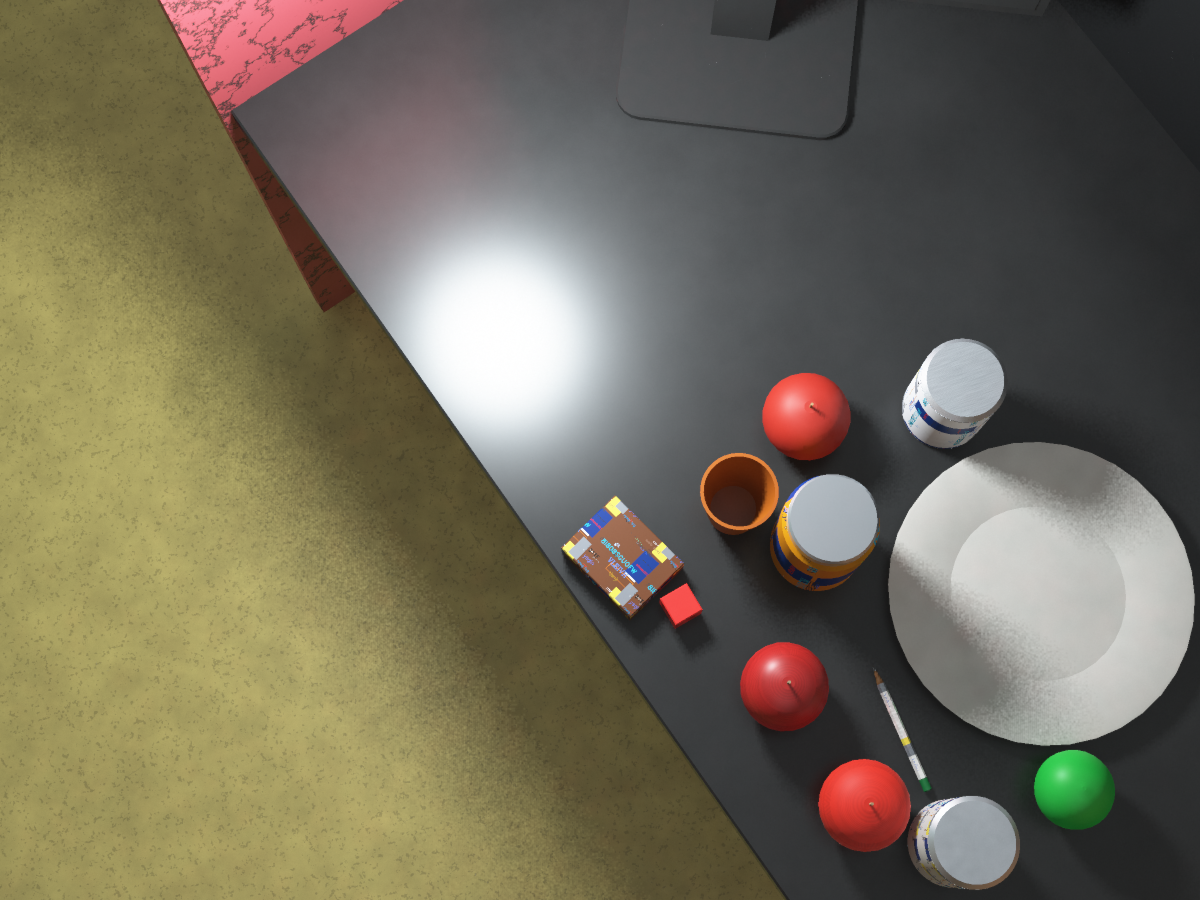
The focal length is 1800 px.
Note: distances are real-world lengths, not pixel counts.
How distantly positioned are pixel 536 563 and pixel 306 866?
459mm

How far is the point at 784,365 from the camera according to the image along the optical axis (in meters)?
1.646

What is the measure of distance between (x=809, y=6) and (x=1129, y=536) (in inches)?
22.81

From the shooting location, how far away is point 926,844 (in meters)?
1.457

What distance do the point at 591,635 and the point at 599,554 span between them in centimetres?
65.9

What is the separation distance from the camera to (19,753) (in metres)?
2.197

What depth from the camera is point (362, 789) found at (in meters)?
2.187

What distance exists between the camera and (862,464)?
1.626 metres

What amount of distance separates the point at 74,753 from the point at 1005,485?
3.976 feet

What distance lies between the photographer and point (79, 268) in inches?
91.85

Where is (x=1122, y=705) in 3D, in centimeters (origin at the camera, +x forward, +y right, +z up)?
(156.4, 45.4, -22.2)

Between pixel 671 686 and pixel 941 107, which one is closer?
pixel 671 686

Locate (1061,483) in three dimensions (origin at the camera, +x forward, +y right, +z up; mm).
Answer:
(1611, 413, -30)

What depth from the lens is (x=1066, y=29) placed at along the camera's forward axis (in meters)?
1.718

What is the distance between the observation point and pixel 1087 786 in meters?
1.497

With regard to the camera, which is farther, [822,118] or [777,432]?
[822,118]

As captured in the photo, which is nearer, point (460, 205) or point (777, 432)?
point (777, 432)
